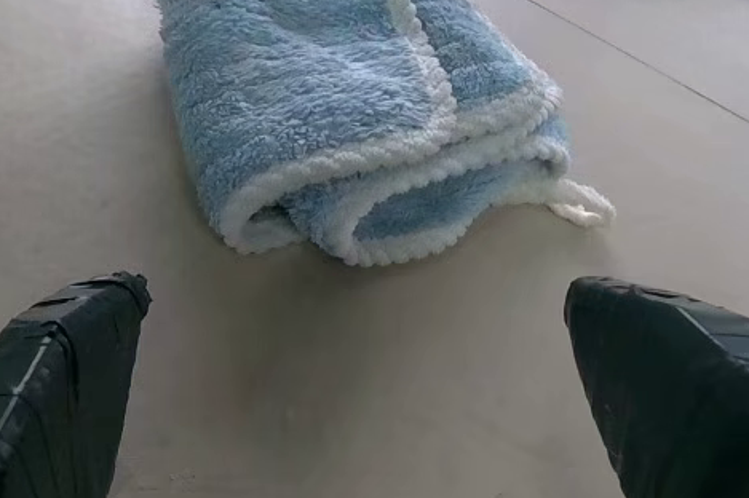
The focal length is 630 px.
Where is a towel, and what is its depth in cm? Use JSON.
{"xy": [358, 114], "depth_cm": 15.0}
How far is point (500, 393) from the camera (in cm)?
14.7
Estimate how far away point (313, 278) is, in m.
0.159
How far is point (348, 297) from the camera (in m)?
0.157
